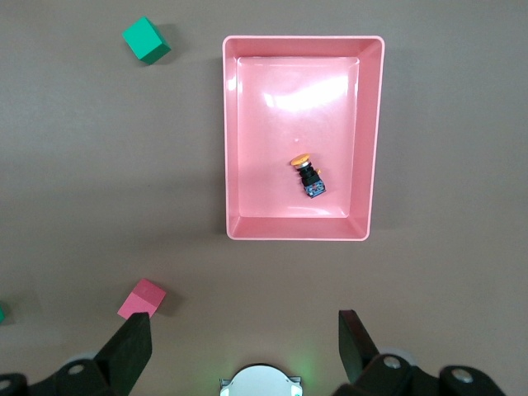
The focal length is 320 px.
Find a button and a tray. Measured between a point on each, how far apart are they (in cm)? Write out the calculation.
Button: pixel (308, 174), depth ~ 58.8 cm
Tray: pixel (298, 233), depth ~ 55.9 cm
Difference across the image ~ 10.8 cm
Depth difference = 58.8 - 55.9 = 2.9 cm
Distance = sqrt(difference across the image**2 + depth difference**2) = sqrt(10.8**2 + 2.9**2) = 11.2 cm
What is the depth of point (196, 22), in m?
0.554
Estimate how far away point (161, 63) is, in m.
0.572
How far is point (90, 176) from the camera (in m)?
0.626
